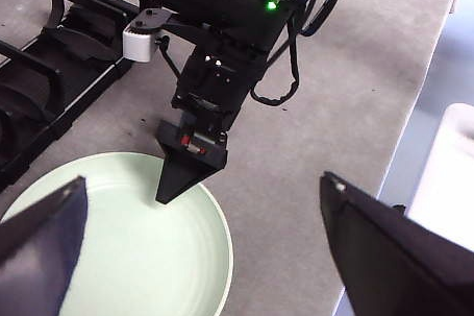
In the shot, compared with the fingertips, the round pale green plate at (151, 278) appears lower.
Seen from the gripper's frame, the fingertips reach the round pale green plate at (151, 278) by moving 45 mm to the left, 216 mm down and 208 mm forward.
